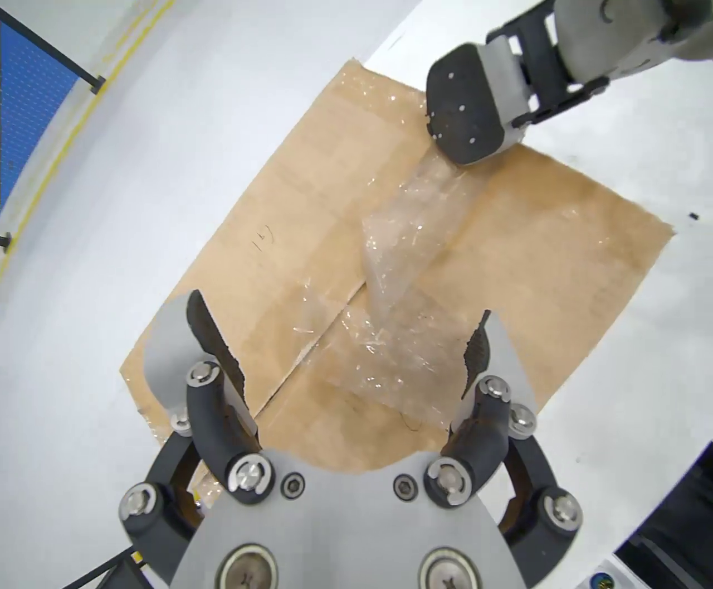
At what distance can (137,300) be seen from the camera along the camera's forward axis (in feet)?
4.24

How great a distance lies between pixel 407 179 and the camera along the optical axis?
165 mm

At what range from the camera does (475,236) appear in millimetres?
155

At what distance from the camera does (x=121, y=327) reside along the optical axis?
1.30 m

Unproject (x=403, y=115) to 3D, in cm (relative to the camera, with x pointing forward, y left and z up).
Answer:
(17.2, -3.8, 12.1)

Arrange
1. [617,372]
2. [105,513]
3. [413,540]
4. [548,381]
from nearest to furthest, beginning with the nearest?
[413,540] → [548,381] → [617,372] → [105,513]

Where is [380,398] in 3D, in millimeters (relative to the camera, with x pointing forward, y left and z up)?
(153, -20, -57)

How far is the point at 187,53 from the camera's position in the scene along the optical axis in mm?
1501

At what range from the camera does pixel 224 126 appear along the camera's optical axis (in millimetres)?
1292

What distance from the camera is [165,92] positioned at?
1492 mm

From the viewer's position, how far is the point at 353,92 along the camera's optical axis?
0.19 meters

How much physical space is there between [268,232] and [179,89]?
1950 mm

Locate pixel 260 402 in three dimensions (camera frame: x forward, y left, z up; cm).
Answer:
(16.8, 5.4, -6.6)

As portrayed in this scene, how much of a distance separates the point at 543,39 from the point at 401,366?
176 millimetres

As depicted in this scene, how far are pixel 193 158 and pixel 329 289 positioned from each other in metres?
1.56

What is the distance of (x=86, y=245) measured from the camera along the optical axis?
1.48 m

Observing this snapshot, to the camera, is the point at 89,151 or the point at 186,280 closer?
the point at 186,280

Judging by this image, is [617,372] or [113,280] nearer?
[617,372]

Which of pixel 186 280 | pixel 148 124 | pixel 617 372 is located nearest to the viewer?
pixel 186 280

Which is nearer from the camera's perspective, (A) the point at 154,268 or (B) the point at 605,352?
(B) the point at 605,352

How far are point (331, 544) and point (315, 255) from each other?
5.76 inches

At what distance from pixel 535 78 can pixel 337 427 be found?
8.20 inches

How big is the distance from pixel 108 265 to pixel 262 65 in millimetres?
1326
